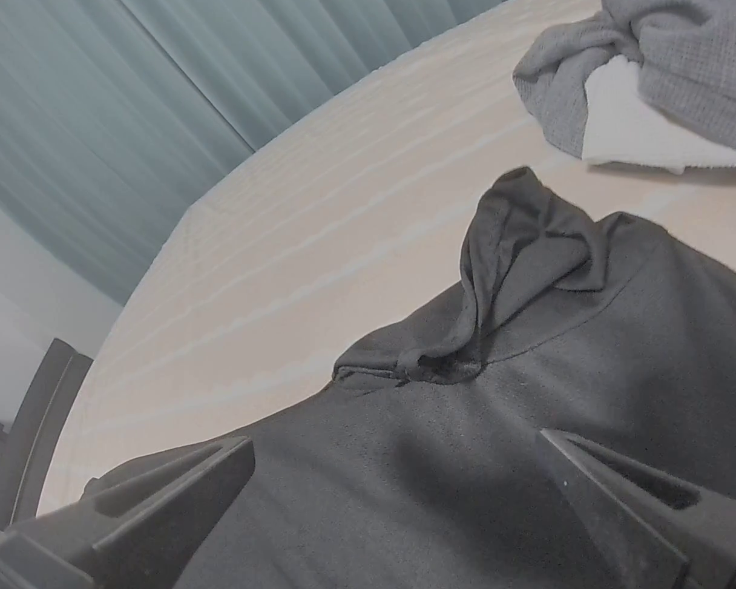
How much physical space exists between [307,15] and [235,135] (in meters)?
0.606

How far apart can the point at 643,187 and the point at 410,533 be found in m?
0.213

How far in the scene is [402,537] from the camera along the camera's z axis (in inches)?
4.29

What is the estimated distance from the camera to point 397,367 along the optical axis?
5.61 inches

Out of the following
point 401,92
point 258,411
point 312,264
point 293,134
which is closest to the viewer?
point 258,411

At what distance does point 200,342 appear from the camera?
1.082 feet

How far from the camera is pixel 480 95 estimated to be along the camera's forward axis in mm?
312

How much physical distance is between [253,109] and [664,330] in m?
1.478

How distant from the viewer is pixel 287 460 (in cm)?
16.3

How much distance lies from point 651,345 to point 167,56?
1624mm

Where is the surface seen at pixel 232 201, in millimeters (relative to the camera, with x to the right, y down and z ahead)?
(-319, -215, 688)

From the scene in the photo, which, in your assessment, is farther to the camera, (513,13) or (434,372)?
(513,13)

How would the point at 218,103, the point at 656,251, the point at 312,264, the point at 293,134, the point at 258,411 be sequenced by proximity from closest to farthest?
the point at 656,251, the point at 258,411, the point at 312,264, the point at 293,134, the point at 218,103

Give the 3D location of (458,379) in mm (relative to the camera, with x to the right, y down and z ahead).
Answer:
(39, 37, 132)

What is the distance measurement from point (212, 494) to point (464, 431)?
95mm

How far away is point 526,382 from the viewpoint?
0.116 m

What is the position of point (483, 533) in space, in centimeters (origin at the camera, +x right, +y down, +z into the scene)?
(4.1, 8.8, 9.5)

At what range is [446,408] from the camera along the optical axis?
0.425ft

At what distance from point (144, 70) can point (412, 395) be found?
5.357 ft

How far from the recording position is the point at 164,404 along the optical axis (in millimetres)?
300

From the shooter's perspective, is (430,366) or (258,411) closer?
(430,366)

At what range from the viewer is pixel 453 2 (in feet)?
2.880

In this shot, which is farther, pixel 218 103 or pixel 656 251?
pixel 218 103
